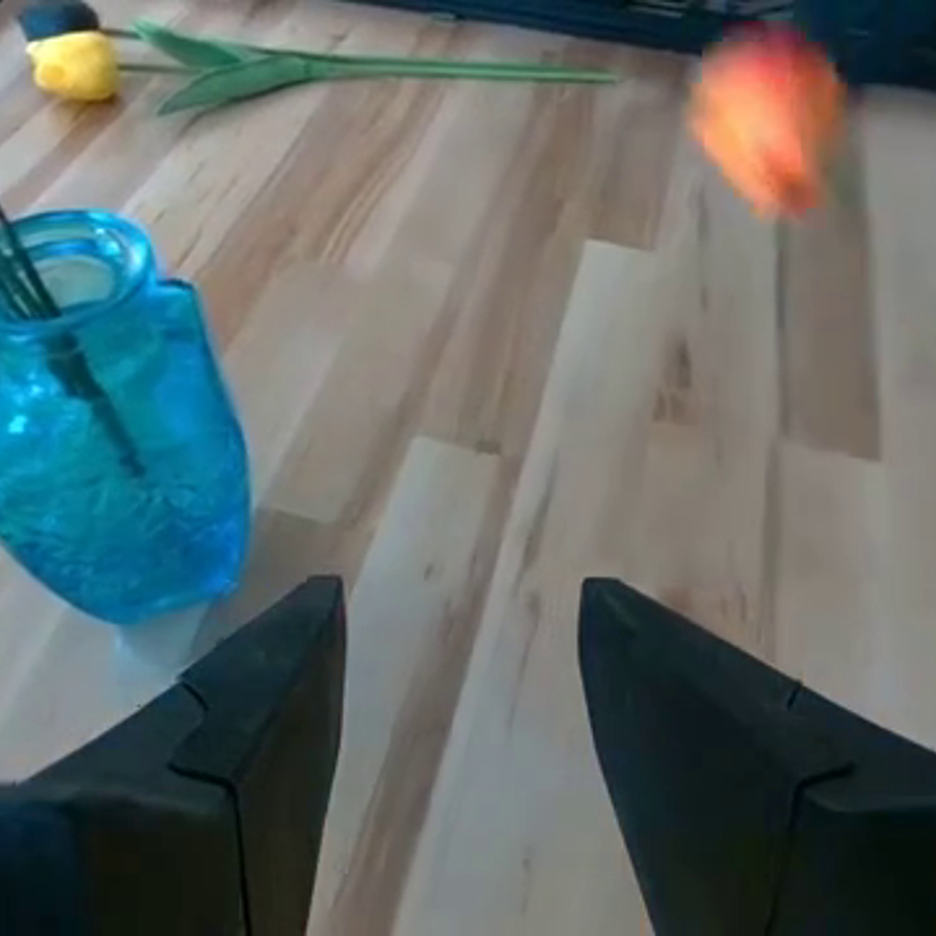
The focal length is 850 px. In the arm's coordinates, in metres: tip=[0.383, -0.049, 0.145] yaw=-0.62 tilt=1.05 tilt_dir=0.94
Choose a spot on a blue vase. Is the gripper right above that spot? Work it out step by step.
Blue vase: at (102, 427)
Spot straight below the gripper: (428, 912)
Gap right in the picture ≈ -0.083 m
Gap up in the picture ≈ 0.088 m
Picture right, in the arm's axes = (cos(yaw), sin(yaw)) = (cos(-0.62), sin(-0.62)) = (0.814, -0.581)
Picture up, in the arm's axes = (-sin(yaw), cos(yaw)) = (0.581, 0.814)
Move = gap right · picture right + gap up · picture up = -0.083 · (0.814, -0.581) + 0.088 · (0.581, 0.814) = (-0.016, 0.120) m
Target = tip + move = (0.383, -0.049) + (-0.016, 0.120) = (0.367, 0.071) m
Distance to move = √((-0.016)² + 0.120²) = 0.121 m
Lined up (within 0.02 m)? 0.121 ≥ 0.02, so no
